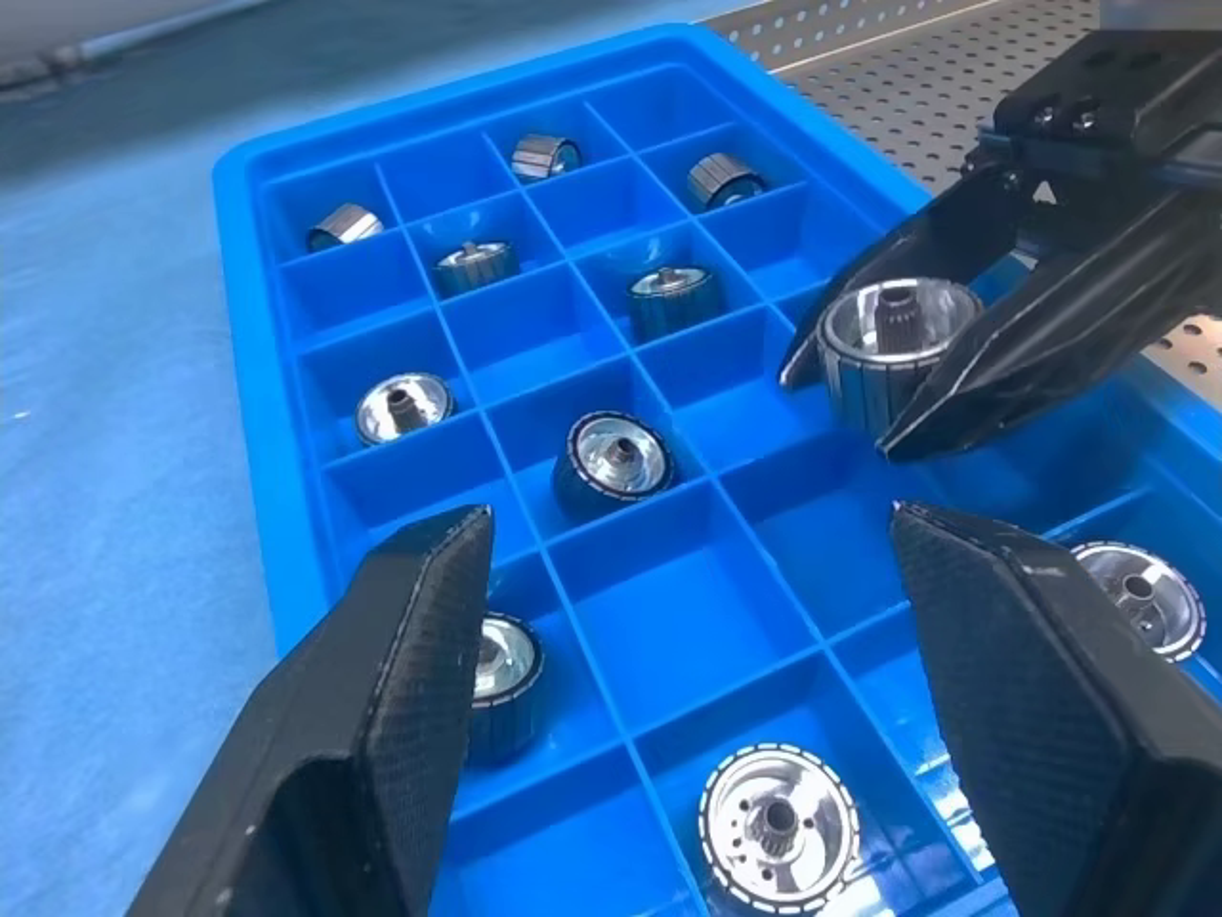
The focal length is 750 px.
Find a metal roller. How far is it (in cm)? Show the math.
Pixel: (881, 335)
Opposite edges: (831, 401), (929, 279)
Size in the image = sqrt((929 - 831)**2 + (401 - 279)**2) = 156 px
True size ~ 3.6 cm
Distance from the camera = focal length * true size / size in the image = 750 * 3.6 / 156 = 17.3 cm
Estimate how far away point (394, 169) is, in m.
0.327
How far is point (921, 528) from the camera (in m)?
0.097
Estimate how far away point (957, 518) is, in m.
0.093
